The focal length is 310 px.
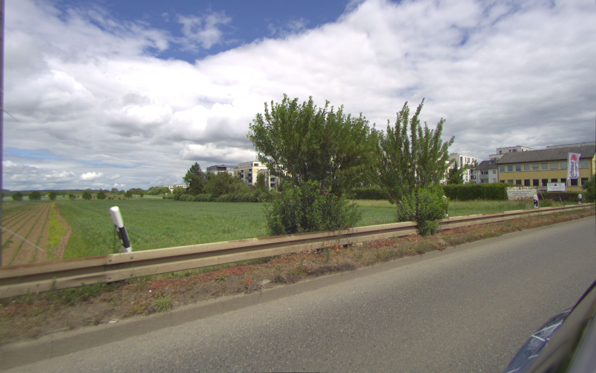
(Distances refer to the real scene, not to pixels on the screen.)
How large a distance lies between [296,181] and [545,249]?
250 inches

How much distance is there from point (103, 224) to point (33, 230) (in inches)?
330

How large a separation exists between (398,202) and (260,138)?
4339 mm

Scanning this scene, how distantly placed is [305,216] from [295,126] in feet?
5.41

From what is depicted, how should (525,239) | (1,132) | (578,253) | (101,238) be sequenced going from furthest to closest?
(101,238)
(525,239)
(578,253)
(1,132)

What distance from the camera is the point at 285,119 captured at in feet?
18.7

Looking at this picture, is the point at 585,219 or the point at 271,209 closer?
the point at 271,209

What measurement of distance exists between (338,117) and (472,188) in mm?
59193

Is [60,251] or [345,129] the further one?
[60,251]

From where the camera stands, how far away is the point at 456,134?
28.0ft

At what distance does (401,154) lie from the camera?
29.1 feet

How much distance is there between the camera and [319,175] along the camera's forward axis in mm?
6005

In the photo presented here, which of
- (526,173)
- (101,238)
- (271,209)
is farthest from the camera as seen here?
(526,173)

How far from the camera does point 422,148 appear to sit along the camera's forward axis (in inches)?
360

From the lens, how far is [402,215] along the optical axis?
7.70 metres

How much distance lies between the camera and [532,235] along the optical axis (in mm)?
9497

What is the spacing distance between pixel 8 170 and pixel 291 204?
3.80 m

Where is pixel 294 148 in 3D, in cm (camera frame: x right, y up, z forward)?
(1, 63, 585)

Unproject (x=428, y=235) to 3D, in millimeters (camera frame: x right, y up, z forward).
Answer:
(3186, -1190, 7278)

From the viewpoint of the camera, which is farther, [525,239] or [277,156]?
[525,239]

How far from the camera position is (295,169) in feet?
19.5

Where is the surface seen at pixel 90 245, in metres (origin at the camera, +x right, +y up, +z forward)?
(-10.45, -3.09, 15.84)

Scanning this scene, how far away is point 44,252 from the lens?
1629 cm
